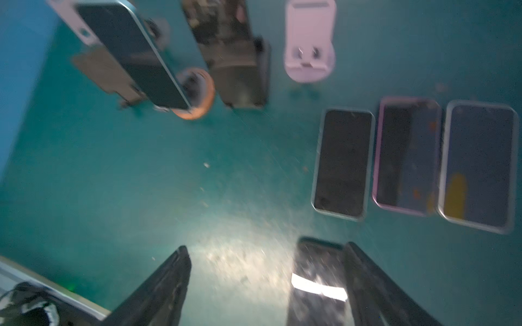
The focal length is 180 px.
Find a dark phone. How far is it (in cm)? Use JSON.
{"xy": [339, 195], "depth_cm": 26.3}
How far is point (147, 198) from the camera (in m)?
0.329
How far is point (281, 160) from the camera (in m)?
0.292
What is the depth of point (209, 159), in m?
0.317
